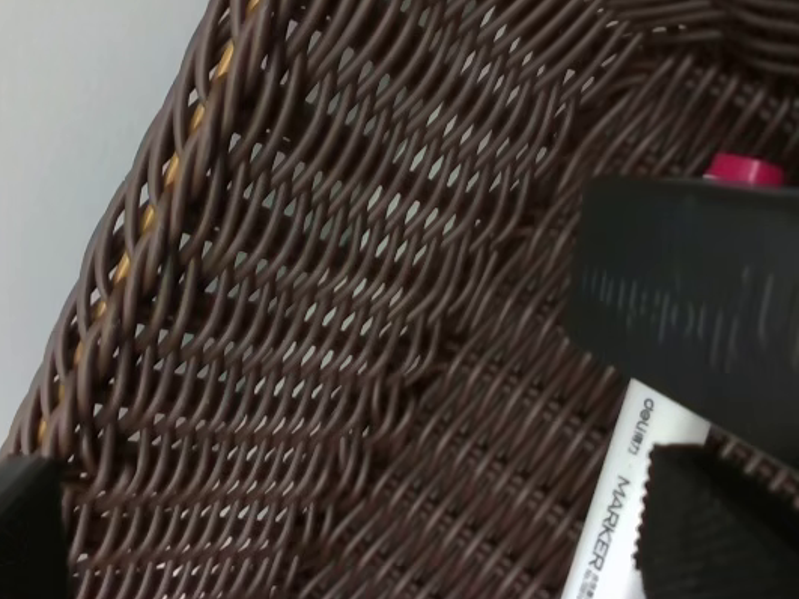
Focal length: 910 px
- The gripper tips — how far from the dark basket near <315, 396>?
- 111 millimetres
